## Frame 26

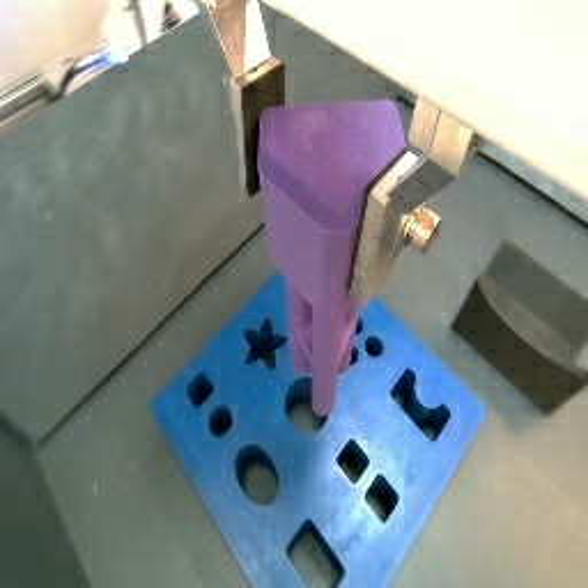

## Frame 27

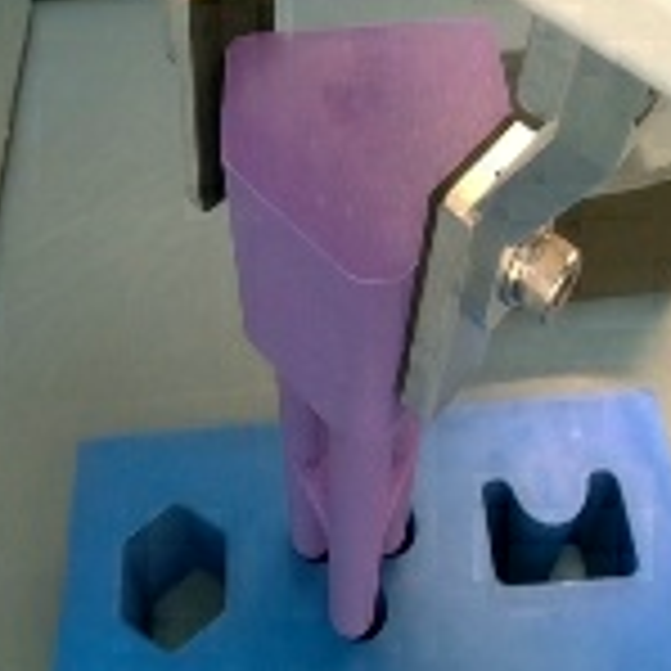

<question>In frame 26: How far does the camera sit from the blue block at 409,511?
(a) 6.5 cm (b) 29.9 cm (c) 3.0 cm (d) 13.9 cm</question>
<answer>b</answer>
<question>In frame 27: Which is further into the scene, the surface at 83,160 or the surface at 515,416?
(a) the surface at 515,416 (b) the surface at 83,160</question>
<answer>b</answer>
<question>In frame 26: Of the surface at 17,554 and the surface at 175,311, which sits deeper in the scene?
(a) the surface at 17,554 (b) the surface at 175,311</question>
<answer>b</answer>
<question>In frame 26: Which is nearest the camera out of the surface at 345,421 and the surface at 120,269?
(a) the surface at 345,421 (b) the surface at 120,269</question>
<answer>a</answer>
